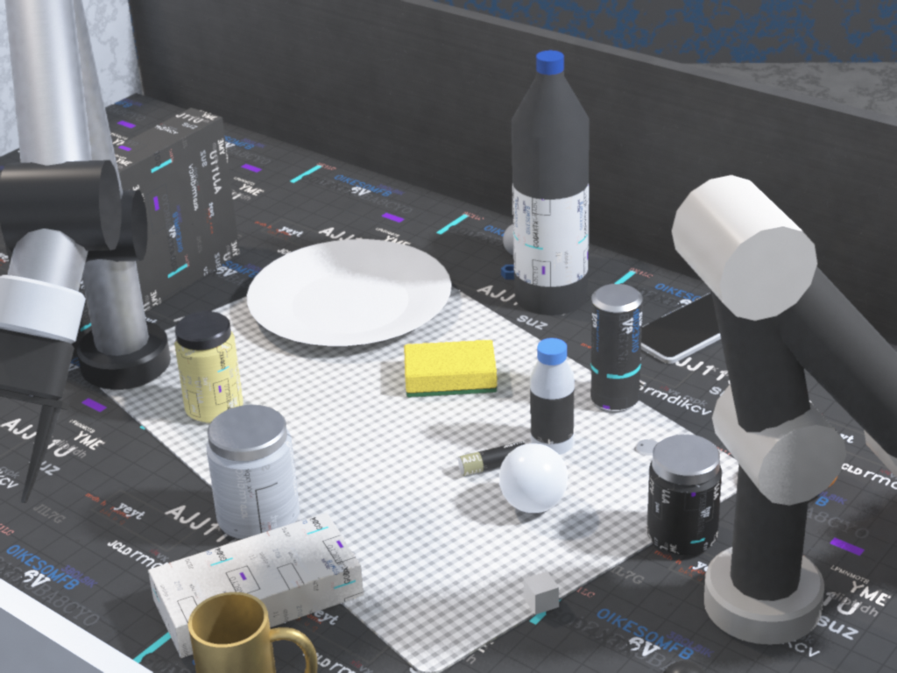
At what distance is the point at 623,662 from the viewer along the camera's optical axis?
1.392 metres

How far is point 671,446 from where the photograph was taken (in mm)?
1483

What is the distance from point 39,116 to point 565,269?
0.699m

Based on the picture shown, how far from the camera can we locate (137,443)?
1.693m

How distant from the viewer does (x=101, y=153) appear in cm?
163.2

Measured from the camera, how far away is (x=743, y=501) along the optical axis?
136.1 centimetres

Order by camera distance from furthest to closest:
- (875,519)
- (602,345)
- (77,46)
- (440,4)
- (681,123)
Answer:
(440,4) > (681,123) > (602,345) > (875,519) > (77,46)

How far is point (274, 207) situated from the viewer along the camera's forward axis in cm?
213.3

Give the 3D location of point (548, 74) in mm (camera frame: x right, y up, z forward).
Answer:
(111, 288, 1740)

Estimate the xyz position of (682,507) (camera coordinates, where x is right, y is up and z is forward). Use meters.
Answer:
(0.218, -0.159, 1.466)

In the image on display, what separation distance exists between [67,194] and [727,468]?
71.8cm

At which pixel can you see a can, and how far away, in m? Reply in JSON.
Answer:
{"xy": [616, 347], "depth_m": 1.653}

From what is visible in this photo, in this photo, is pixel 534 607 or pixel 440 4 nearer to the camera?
pixel 534 607

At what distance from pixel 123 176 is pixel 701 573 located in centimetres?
80.6

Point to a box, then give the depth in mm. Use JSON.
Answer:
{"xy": [265, 570], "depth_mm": 1451}

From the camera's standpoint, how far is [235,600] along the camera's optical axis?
1330 millimetres

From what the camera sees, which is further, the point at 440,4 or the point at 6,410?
the point at 440,4

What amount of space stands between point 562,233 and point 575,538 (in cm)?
42.5

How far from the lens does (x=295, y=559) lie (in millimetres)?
1463
